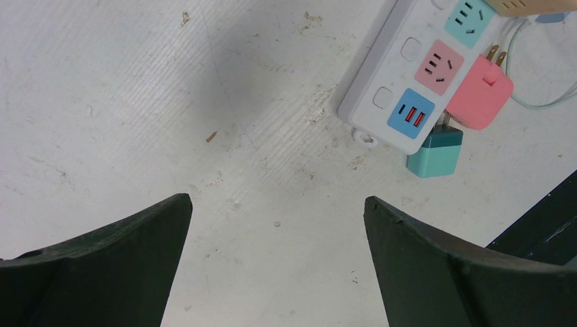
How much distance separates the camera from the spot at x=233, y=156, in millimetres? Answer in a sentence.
Looking through the camera, the spot at x=233, y=156 is about 264 millimetres away.

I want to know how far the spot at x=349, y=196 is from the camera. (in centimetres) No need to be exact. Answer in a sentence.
The camera sees the spot at x=349, y=196 at a depth of 30 centimetres.

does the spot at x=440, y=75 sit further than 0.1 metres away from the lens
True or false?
True

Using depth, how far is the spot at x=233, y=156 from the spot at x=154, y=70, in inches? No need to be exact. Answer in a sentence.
The direct distance between the spot at x=233, y=156 and the spot at x=154, y=70 works out to 4 inches.

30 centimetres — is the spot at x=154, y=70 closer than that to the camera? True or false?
True

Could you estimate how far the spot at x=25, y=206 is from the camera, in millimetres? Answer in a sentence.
The camera is separated from the spot at x=25, y=206 by 244 millimetres.

